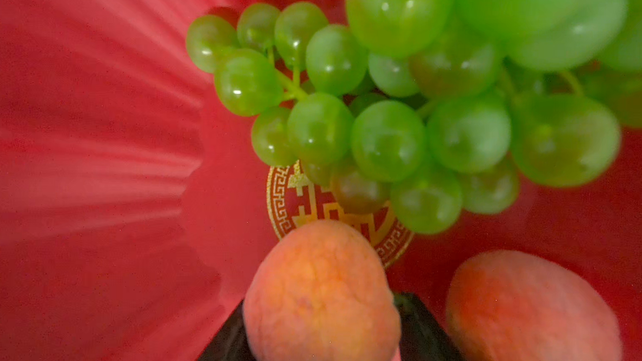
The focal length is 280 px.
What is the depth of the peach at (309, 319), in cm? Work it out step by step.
Physical span ≈ 3.7 cm
Edges: (248, 341), (390, 290)
Apparent span = √((390 − 248)² + (341 − 290)²) = 151 px
Distance = focal length × physical span / apparent span = 280 × 3.7 / 151 = 6.9 cm
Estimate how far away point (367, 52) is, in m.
0.077
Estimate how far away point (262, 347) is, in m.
0.067
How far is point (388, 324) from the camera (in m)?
0.067
